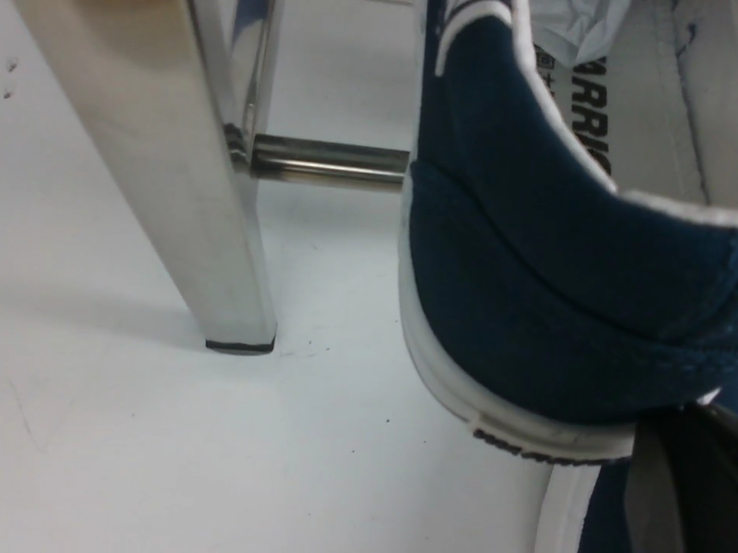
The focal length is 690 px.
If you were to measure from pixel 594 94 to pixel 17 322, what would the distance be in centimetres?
18.7

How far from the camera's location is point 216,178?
0.121 m

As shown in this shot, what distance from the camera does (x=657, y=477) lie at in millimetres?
99

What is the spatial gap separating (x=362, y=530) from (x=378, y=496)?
0.011 metres

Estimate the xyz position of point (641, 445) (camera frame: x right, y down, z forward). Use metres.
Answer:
(0.043, 0.027, 0.108)

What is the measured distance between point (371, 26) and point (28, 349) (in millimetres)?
171

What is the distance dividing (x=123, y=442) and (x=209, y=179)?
0.424ft

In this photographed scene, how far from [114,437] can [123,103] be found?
0.148 m

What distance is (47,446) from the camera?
0.711ft

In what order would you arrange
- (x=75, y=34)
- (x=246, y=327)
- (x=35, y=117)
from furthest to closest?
1. (x=35, y=117)
2. (x=246, y=327)
3. (x=75, y=34)

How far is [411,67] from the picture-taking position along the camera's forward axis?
27.3cm

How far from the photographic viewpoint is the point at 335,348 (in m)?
0.234

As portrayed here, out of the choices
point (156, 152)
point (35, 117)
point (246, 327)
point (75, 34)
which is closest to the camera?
point (75, 34)

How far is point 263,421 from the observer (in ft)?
0.736

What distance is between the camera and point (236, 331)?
0.689ft

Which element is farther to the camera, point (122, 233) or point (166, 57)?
point (122, 233)

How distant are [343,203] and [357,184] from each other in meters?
0.076

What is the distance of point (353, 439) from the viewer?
225 millimetres

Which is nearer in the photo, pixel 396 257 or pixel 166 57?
pixel 166 57

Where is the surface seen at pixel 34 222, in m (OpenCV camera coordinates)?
(-0.111, -0.018, 0.240)

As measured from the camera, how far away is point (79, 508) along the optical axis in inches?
8.34

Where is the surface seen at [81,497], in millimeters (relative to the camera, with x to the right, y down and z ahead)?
(-85, 66, 213)

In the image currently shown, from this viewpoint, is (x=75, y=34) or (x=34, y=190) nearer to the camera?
(x=75, y=34)
